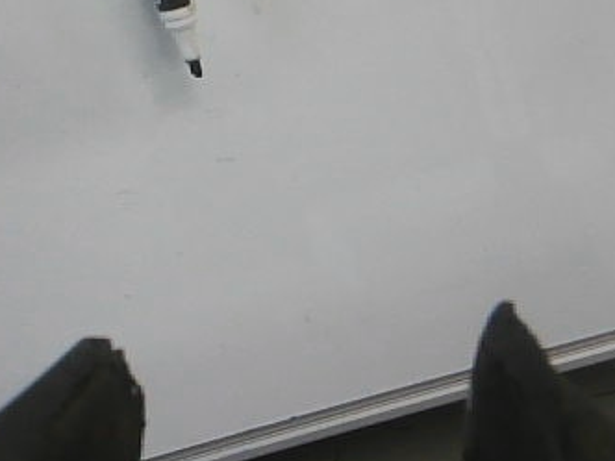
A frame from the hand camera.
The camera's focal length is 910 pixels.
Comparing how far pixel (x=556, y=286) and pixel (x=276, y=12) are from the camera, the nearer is pixel (x=276, y=12).
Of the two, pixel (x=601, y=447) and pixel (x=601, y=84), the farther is pixel (x=601, y=84).
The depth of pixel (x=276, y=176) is 0.415 m.
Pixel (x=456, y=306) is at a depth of 0.468 m.
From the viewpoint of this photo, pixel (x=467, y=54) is 0.402 m away.
